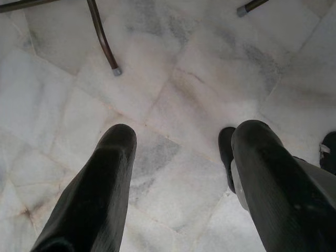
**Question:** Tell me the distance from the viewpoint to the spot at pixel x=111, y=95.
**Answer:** About 63.9 cm.

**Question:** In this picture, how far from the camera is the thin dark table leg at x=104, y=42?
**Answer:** About 55.9 cm.

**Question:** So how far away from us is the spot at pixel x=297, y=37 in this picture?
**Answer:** About 56.7 cm.

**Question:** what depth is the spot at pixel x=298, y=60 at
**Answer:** About 56.8 cm.

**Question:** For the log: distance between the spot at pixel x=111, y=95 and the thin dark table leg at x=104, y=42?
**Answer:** About 15.3 cm.

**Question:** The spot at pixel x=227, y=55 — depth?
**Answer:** About 59.2 cm.

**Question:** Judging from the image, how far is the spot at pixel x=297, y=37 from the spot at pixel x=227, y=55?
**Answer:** About 18.9 cm.

